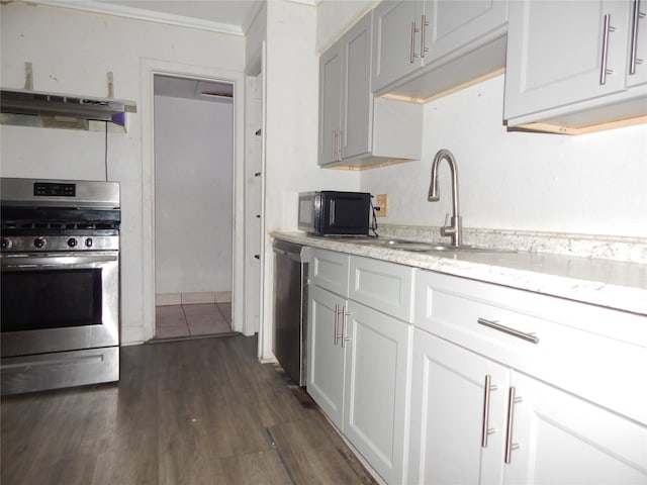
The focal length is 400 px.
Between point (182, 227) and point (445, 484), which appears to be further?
point (182, 227)

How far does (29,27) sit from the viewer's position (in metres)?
2.79

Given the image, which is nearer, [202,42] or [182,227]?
[202,42]

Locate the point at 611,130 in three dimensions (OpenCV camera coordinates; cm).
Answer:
(92, -36, 128)

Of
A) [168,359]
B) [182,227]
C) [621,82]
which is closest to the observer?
[621,82]

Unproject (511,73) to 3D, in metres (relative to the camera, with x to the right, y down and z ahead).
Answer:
(0.59, -0.53, 1.26)

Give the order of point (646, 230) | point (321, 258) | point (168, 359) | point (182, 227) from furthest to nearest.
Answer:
point (182, 227) → point (168, 359) → point (321, 258) → point (646, 230)

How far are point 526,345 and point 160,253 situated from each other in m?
4.26

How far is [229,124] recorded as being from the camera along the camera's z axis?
4.69 metres

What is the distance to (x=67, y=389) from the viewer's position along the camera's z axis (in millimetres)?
2295

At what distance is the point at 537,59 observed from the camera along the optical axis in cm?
117

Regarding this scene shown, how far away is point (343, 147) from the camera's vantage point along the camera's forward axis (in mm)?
2432

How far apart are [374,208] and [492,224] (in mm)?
931

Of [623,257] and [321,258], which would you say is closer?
[623,257]

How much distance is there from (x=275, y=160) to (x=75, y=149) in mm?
1495

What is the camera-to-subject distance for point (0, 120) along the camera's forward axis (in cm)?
269

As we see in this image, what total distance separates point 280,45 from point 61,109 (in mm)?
1434

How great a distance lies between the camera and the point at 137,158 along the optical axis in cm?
306

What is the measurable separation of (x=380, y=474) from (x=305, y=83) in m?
2.39

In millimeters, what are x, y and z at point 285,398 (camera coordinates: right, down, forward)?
(-208, 858, 2195)

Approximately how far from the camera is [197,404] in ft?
6.94

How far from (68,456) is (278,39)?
102 inches

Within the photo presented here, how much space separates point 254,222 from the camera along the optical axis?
3301 mm
